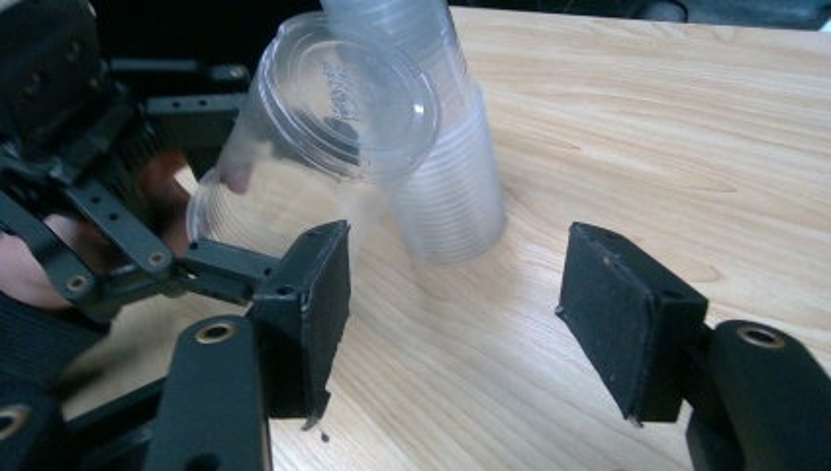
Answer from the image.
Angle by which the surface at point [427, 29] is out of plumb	10 deg
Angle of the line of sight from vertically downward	45 deg
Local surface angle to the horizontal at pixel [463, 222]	90 deg
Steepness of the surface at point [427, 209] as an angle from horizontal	90 deg
